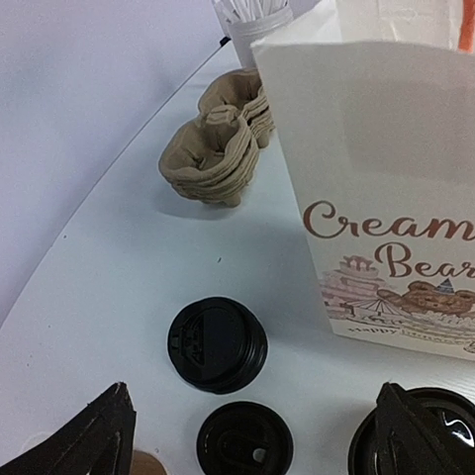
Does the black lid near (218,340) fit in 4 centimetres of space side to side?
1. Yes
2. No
2
